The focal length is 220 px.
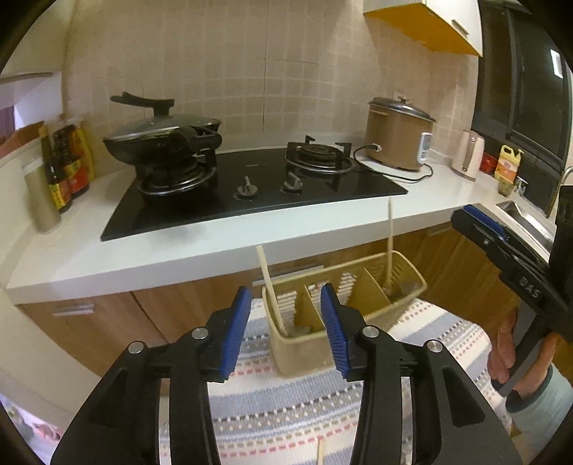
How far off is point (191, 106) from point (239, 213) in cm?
54.9

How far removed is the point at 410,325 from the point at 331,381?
0.586 ft

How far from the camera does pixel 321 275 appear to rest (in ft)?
0.81

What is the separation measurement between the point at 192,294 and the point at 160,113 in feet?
1.40

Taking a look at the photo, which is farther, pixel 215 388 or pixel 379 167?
pixel 379 167

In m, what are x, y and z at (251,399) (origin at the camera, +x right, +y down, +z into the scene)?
(-0.048, 0.225, 0.241)

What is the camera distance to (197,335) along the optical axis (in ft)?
0.24

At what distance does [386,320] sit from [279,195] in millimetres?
314

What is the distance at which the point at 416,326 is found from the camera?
0.33 metres

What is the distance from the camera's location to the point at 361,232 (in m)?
0.40

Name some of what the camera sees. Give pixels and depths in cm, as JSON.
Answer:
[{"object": "beige utensil holder", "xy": [304, 351], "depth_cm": 20.4}, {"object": "striped cloth", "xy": [287, 411], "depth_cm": 22.9}]

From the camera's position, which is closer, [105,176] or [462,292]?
[105,176]

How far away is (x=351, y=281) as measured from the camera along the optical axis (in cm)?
27.8

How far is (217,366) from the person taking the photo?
0.204 feet

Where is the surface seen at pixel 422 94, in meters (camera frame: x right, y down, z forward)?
(0.769, -0.807, 0.872)

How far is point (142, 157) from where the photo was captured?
37.2 cm

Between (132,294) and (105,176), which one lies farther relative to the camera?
(105,176)

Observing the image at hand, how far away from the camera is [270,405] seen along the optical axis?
0.774 ft
